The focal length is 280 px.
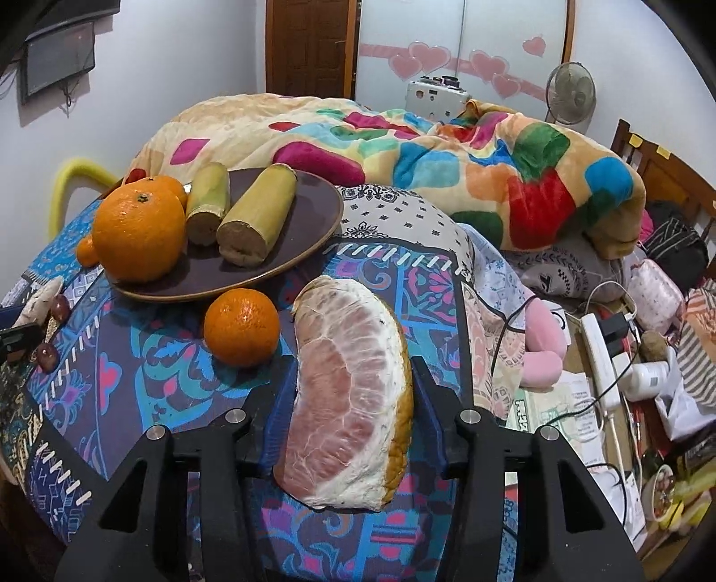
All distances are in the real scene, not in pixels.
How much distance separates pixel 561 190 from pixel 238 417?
523 mm

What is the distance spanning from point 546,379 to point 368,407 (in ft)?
1.07

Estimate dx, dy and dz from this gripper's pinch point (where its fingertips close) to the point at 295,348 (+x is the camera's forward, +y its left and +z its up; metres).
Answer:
(0.004, 0.028, 0.011)

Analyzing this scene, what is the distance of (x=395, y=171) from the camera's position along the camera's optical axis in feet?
1.43

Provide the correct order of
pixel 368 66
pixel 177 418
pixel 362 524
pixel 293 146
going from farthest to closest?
pixel 368 66 → pixel 293 146 → pixel 177 418 → pixel 362 524

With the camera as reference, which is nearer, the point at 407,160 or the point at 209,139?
the point at 407,160

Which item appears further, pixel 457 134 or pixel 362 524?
pixel 457 134

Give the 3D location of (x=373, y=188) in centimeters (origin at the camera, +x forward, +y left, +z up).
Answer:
(24.7, -2.2, 10.3)

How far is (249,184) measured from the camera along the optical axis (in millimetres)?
246

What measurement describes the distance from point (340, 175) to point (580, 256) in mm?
477

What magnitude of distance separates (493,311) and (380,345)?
287mm

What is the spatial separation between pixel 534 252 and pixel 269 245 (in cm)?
45.9

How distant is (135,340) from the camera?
4.94 inches

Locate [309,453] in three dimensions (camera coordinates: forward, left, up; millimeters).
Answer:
(87, 14, -55)

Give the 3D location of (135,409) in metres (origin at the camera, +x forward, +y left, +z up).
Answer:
(0.098, 0.105, -0.055)

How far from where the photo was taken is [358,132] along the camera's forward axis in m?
0.57

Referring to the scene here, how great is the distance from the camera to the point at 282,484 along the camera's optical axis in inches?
3.28

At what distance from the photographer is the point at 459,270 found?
0.18 metres

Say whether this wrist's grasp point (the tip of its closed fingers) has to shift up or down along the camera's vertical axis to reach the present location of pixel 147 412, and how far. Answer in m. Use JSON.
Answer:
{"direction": "down", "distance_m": 0.019}

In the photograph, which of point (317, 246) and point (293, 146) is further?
point (293, 146)

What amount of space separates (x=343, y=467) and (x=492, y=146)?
2.441ft

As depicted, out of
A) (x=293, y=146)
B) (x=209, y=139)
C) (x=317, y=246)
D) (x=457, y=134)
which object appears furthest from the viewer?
(x=457, y=134)

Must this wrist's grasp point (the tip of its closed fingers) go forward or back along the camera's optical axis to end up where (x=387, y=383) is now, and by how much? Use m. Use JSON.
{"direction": "back", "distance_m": 0.034}

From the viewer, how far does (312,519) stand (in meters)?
0.08

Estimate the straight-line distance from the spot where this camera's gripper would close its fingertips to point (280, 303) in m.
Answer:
0.06

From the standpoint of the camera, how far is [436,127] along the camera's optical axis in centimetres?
79.2

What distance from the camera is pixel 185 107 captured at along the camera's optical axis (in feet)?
4.22
